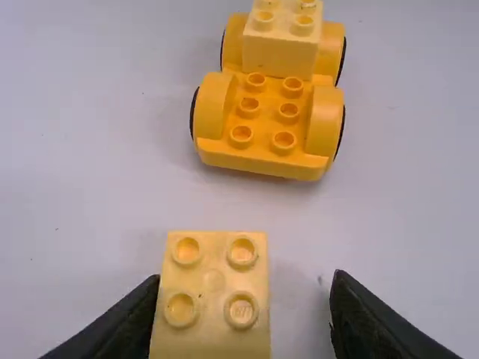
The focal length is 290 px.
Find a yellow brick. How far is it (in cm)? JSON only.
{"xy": [281, 33], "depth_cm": 12.1}
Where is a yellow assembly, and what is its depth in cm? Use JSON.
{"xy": [266, 115], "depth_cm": 12.1}
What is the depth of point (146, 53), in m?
0.18
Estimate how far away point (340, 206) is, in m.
0.12
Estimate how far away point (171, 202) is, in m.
0.12
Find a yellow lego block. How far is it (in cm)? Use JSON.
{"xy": [212, 314], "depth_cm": 8.0}
